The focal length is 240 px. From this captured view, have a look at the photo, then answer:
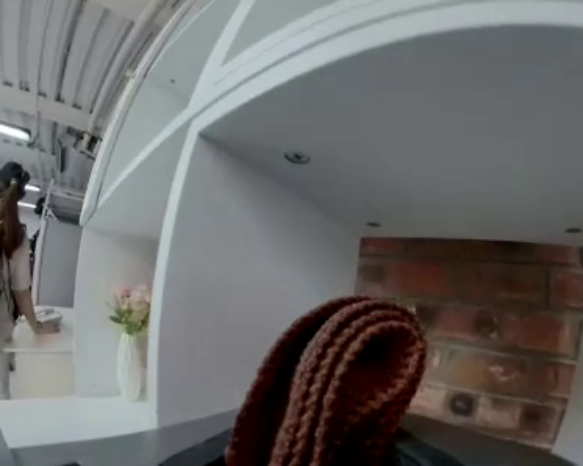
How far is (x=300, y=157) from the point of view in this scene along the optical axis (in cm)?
14.4

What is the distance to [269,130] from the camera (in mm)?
124

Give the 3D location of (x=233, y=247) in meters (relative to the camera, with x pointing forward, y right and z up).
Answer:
(0.145, -0.036, -0.008)

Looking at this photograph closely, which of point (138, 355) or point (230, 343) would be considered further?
point (138, 355)

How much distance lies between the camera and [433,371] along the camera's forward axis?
25.3cm

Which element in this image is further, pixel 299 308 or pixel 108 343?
pixel 108 343

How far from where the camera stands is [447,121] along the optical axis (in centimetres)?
8.9

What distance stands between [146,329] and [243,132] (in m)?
0.679

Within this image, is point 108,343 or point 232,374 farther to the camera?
point 108,343

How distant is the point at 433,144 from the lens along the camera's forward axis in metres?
0.106

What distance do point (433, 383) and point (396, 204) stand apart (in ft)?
0.865

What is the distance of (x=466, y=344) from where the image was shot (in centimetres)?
24.0

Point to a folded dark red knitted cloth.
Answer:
(325, 430)

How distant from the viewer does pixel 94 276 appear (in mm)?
592

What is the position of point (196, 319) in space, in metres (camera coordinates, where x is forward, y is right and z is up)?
(0.121, -0.054, -0.046)

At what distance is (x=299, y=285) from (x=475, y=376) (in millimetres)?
275

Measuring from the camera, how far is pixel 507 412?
0.568ft

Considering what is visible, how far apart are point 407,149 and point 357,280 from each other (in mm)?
284
